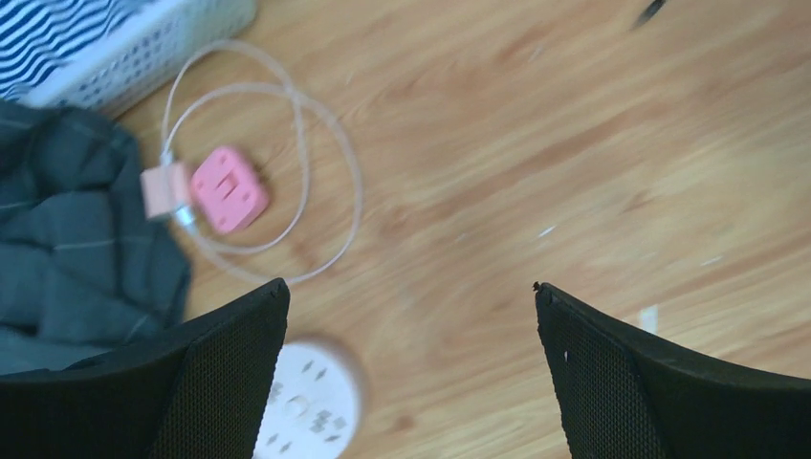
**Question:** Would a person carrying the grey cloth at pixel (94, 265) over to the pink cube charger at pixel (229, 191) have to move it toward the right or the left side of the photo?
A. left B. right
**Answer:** B

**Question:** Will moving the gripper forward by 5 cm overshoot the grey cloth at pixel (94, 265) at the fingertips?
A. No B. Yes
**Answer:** A

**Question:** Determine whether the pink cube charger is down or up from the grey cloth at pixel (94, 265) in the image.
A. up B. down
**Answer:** A

